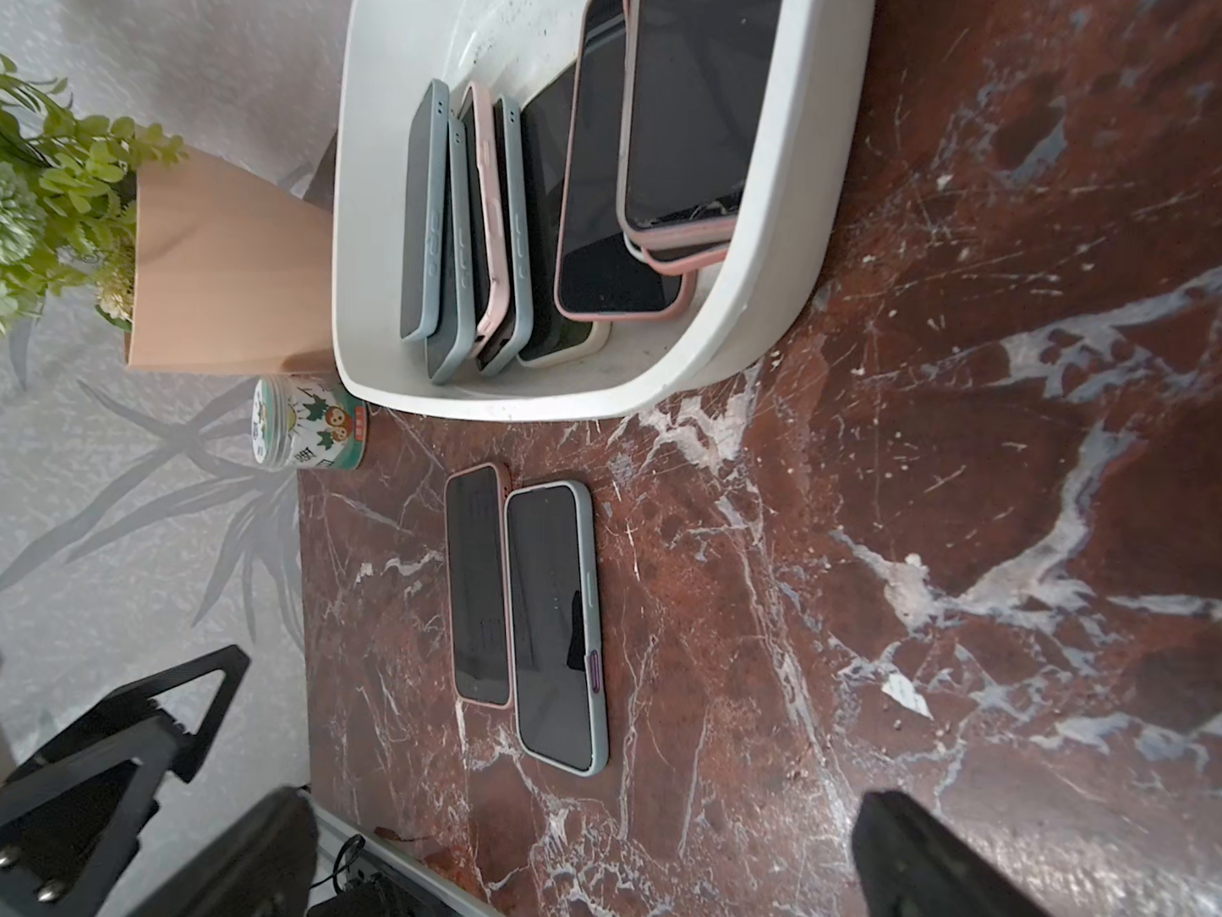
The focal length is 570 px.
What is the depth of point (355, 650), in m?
0.59
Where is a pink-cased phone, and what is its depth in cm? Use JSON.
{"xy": [486, 159], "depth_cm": 33.9}
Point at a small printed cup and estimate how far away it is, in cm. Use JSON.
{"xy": [306, 413], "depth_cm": 53.2}
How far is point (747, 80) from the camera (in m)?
0.20
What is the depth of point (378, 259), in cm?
41.7
